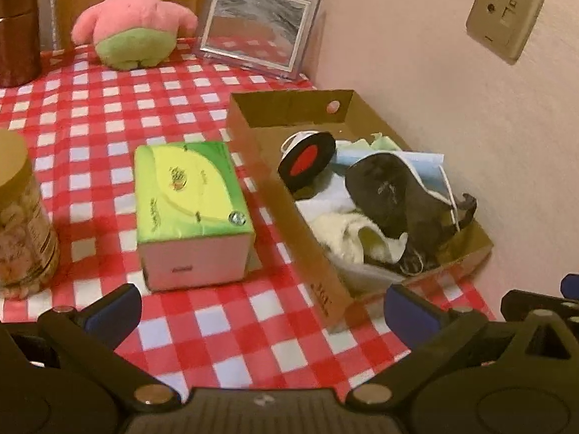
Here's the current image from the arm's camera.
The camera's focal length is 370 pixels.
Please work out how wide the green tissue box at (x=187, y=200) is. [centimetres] 9.4 centimetres
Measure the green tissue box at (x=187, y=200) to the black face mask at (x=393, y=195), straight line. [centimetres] 20.7 centimetres
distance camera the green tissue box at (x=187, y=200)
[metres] 0.310 metres
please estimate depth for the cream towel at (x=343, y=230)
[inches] 12.9 inches
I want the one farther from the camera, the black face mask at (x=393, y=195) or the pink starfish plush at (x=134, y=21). the pink starfish plush
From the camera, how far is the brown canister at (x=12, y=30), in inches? 19.0 inches
